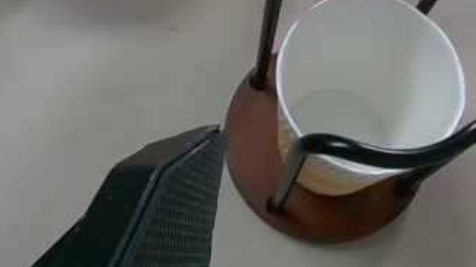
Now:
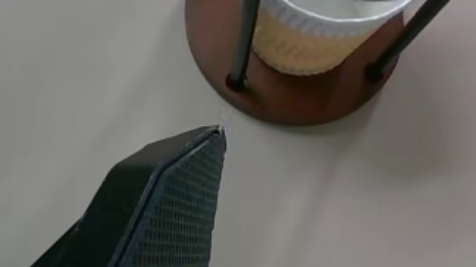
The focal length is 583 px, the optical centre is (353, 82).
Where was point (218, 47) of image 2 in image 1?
[256, 173]
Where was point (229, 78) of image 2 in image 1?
[270, 203]
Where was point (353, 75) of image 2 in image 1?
[383, 193]
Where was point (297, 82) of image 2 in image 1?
[332, 203]
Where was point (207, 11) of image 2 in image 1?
[245, 138]
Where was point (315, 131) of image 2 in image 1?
[350, 246]
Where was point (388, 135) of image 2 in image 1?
[419, 245]
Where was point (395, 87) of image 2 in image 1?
[423, 197]
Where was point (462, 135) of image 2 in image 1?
out of view
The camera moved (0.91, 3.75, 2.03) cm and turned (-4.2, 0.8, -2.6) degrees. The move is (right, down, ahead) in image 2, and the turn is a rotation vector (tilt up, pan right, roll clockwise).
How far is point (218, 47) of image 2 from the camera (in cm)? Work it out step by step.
In image 1: (256, 173)
Lens distortion: small
Corrected for the turn = (256, 173) rotated by (4.2, -0.8, 2.6) degrees = (245, 125)
Parallax in y = 125 − 47 = 78 px
Pixels from centre = 125 − 82 = 43 px
Depth = (focal length × move down − pixels from centre × move ahead) / parallax = (583 × 3.75 − 43 × 2.03) / 78 = (2186.25 − 87.29) / 78 = 2098.96 / 78 = 26.9 cm
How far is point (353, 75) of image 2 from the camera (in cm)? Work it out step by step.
In image 1: (383, 193)
Lens distortion: small
Corrected for the turn = (383, 193) rotated by (4.2, -0.8, 2.6) degrees = (371, 150)
Parallax in y = 150 − 75 = 75 px
Pixels from centre = 150 − 82 = 68 px
Depth = (focal length × move down − pixels from centre × move ahead) / parallax = (583 × 3.75 − 68 × 2.03) / 75 = (2186.25 − 138.04) / 75 = 2048.21 / 75 = 27.3 cm
